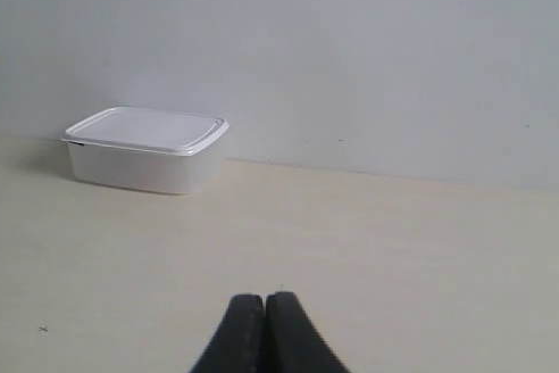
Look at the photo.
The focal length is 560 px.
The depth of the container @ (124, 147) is 27 inches.
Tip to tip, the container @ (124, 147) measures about 8 inches.
